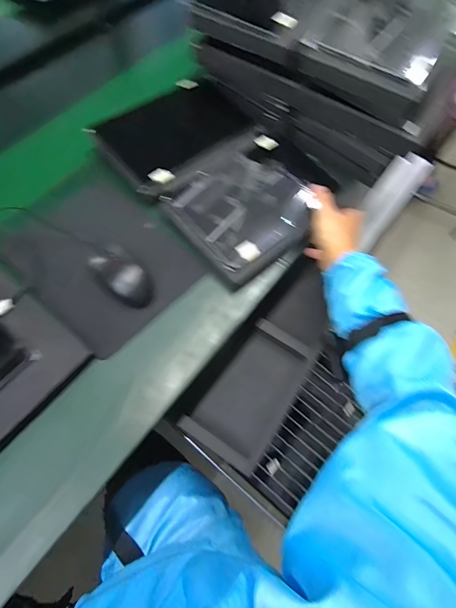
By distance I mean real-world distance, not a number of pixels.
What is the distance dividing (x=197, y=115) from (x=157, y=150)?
107 millimetres

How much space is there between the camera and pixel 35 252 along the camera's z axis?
48.1cm

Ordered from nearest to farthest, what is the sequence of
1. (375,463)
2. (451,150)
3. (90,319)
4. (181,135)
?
(375,463)
(90,319)
(181,135)
(451,150)

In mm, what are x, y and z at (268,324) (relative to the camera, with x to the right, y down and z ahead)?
(71, 37, 588)

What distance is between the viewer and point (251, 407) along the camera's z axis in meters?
0.533

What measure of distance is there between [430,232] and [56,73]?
1492mm

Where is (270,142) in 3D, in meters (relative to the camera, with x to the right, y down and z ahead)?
(0.075, -0.283, 0.590)

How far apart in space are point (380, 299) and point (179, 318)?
275 millimetres

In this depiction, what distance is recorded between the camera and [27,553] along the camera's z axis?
368 mm

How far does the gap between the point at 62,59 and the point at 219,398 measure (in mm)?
801

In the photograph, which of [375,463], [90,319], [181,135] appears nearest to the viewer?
[375,463]

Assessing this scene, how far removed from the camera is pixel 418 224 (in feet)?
4.930

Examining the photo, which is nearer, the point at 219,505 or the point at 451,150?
the point at 219,505

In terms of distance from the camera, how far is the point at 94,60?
80.1 centimetres

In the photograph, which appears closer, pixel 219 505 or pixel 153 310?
pixel 153 310

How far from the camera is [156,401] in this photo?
453 mm

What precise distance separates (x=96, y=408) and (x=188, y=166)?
0.397m

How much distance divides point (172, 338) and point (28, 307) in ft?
0.644

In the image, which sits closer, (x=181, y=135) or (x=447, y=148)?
(x=181, y=135)

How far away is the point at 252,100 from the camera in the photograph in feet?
2.039

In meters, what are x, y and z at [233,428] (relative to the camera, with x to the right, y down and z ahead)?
(0.008, 0.193, 0.521)

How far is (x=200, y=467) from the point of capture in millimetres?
654

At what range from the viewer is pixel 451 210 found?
144.0 cm
